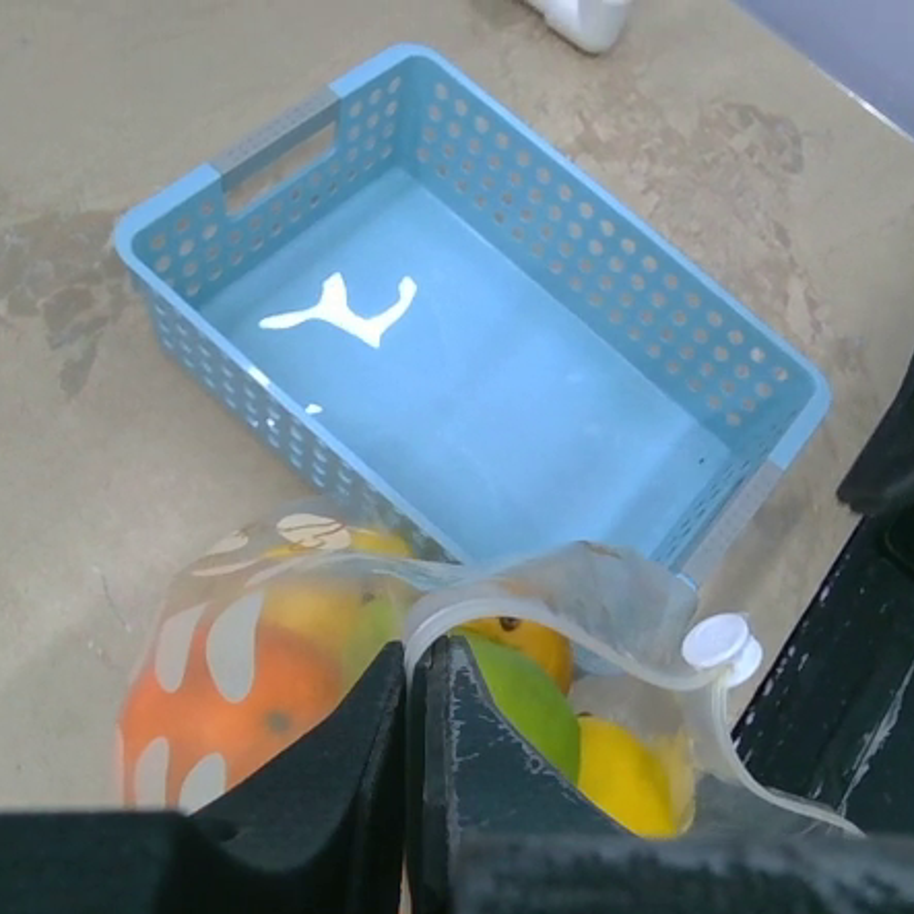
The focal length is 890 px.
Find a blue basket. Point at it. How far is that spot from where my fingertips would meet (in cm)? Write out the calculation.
Where the fingertips would meet: at (428, 649), depth ≈ 14.8 cm
Blue basket: at (446, 324), depth ≈ 50.7 cm
Forward = object depth - fingertip depth = 50.7 - 14.8 = 35.9 cm
Right of the fingertips ≈ -0.9 cm
Down from the fingertips ≈ -12.6 cm
Straight-line distance = √(forward² + right² + down²) = √(35.9² + (-0.9)² + (-12.6)²) = 38.1 cm
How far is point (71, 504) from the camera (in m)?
0.420
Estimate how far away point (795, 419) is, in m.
0.434
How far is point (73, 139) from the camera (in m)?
0.500
